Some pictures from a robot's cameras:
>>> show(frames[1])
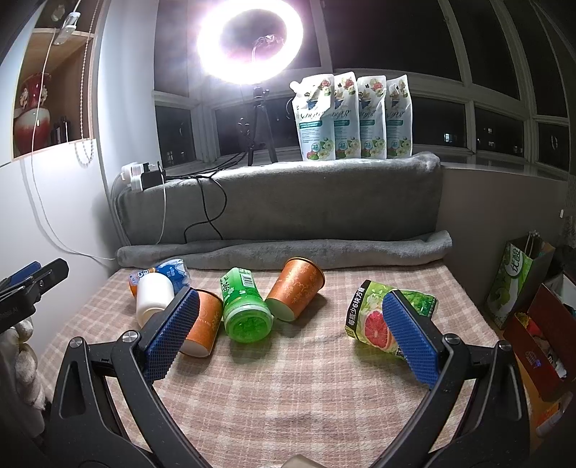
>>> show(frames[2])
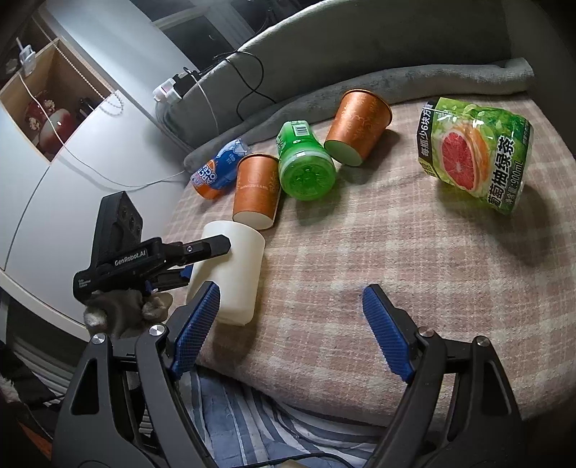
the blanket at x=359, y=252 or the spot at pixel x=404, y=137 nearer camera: blanket at x=359, y=252
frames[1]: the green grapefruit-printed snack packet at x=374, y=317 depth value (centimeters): 21.3
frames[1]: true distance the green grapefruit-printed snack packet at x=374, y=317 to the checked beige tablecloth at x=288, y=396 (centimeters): 13.1
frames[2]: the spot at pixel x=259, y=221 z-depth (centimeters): 27.0
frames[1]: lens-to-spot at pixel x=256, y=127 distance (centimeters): 47.9
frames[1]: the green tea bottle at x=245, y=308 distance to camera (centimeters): 25.9
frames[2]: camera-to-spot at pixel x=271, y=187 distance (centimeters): 27.0
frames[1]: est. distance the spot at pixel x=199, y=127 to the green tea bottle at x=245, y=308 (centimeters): 113.9
